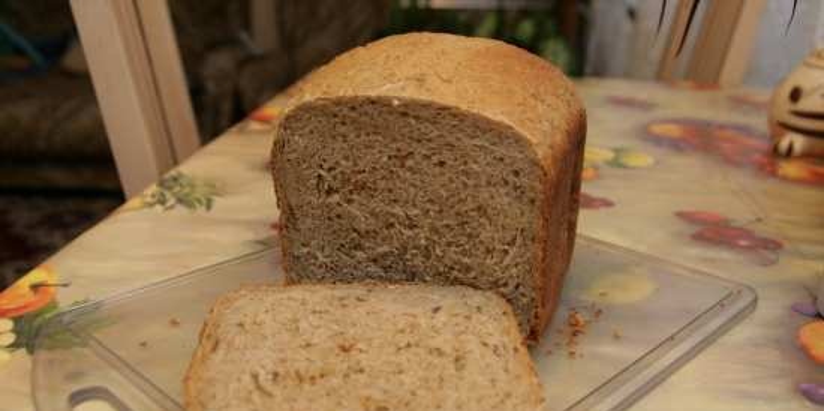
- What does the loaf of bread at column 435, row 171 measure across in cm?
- about 11.9 centimetres
